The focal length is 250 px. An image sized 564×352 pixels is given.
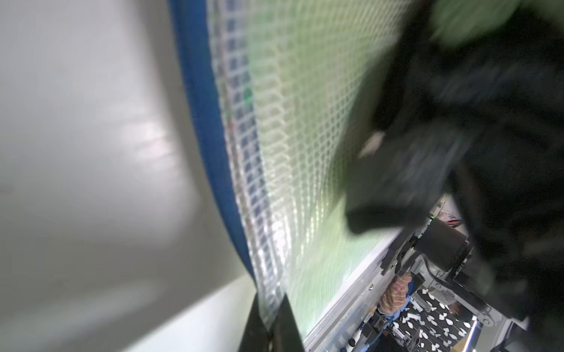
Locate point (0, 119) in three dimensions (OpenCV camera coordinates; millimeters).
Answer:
(-38, -7, 32)

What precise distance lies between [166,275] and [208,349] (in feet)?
0.20

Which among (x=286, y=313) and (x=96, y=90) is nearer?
(x=96, y=90)

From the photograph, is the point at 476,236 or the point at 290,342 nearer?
the point at 290,342

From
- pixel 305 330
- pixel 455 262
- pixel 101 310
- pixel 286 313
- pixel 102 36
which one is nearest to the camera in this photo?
pixel 102 36

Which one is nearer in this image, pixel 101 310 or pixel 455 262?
pixel 101 310

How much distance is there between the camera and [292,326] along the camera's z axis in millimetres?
77

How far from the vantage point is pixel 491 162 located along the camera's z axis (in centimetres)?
9.5

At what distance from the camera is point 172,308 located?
0.266ft

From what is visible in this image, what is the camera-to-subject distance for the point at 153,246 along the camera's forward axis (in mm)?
63

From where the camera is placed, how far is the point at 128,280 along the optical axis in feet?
0.21

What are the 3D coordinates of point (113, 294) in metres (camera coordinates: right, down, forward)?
(-0.041, 0.027, 0.062)

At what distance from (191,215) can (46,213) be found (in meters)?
0.03

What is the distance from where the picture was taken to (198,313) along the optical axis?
9.3 cm

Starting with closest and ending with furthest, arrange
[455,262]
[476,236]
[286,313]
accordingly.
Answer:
[286,313]
[476,236]
[455,262]

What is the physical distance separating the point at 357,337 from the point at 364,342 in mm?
76

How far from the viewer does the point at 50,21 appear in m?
0.03

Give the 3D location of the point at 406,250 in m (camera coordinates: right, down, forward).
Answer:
(0.205, 0.113, 0.430)

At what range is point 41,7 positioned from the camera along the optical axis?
2.9 cm

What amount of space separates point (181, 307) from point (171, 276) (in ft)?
0.06

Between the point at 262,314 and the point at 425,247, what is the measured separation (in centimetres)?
42.2

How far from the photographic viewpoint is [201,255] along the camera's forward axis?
78 mm

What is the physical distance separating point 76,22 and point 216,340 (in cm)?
12.0
